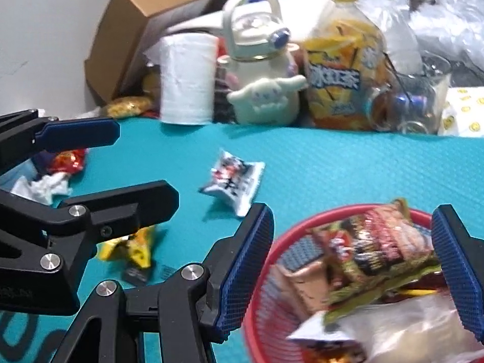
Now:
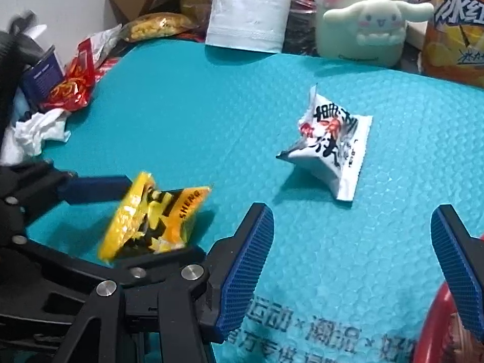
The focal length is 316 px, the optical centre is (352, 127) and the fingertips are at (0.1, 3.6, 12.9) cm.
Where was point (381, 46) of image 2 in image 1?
[272, 112]
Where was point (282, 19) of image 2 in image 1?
[208, 99]
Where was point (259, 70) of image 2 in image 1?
[195, 138]
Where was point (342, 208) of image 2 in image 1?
[241, 221]
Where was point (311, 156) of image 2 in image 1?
[217, 190]
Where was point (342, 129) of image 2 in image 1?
[238, 172]
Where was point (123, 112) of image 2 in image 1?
[107, 173]
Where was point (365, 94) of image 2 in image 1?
[260, 147]
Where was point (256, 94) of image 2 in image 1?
[193, 155]
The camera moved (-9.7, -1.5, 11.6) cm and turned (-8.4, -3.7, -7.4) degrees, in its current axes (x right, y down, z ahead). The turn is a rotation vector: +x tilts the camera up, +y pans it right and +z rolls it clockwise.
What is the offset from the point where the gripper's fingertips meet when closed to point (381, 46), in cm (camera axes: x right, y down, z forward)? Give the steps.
Same point in image 1: (272, 112)
Lens distortion: small
Corrected for the turn = (272, 112) rotated by (8.4, 3.7, 7.4) degrees = (298, 57)
Disparity in x = 298 - 381 = -83 px
Pixels from centre = 298 - 352 = -54 px
Depth = (focal length * move right - pixels from centre * move ahead) / disparity = (316 * (-9.7) - (-54) * 11.6) / (-83) = (-3065.2 - (-626.4)) / (-83) = -2438.8 / (-83) = 29.4 cm
Right of the camera: about 2.8 cm
Down from the camera: about -7.7 cm
From the fingertips = (right, down, depth) - fingertips = (2.8, -7.7, 29.4) - (0.1, 3.6, 12.9) = (2.7, -11.3, 16.5) cm
Between the fingers? no
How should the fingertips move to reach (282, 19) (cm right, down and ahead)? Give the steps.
Same point in image 1: (208, 99)
Lens distortion: too large to triangulate
Depth by eye: about 29.9 cm
Right of the camera: about -7.0 cm
Down from the camera: about -10.8 cm
From the fingertips = (right, down, depth) - fingertips = (-7.0, -10.8, 29.9) - (0.1, 3.6, 12.9) = (-7.1, -14.4, 17.0) cm
Between the fingers? no
